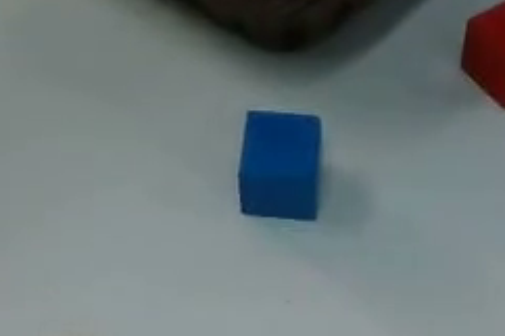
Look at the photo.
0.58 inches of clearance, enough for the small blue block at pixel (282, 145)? No.
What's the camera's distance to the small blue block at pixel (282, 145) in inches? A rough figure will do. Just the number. 18
